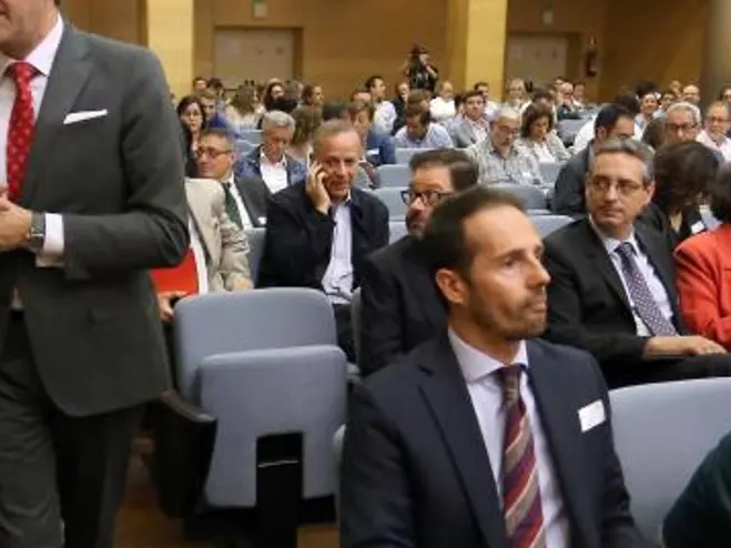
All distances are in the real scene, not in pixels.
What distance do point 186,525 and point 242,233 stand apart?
5.10 ft

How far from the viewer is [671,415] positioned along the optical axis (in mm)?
2243

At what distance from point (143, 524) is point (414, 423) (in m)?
2.15

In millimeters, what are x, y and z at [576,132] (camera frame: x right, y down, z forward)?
(2107, -1397, 11823)

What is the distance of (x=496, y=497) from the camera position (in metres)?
1.75

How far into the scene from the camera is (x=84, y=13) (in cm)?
1706

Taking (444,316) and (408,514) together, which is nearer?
(408,514)

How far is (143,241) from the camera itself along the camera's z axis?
2011mm

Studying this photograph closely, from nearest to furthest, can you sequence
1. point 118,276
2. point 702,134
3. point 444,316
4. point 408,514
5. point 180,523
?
point 408,514 → point 118,276 → point 444,316 → point 180,523 → point 702,134

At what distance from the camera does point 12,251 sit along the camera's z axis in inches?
79.1

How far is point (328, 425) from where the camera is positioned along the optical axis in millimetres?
2939

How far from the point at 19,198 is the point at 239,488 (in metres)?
1.17

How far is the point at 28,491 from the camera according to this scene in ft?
6.72

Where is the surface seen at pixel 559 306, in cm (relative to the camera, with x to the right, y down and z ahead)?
(55, 10, 330)

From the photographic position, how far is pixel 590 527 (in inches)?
71.5

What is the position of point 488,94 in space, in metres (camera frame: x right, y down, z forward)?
(1.42, -2.08, 13.75)

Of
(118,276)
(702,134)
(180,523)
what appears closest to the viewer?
(118,276)

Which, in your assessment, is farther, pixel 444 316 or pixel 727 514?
pixel 444 316

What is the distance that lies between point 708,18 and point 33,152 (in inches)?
664

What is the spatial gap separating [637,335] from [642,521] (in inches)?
48.2

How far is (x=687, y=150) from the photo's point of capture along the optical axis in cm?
391

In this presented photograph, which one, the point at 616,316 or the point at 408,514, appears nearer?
the point at 408,514

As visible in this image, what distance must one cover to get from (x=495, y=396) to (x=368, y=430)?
234 millimetres
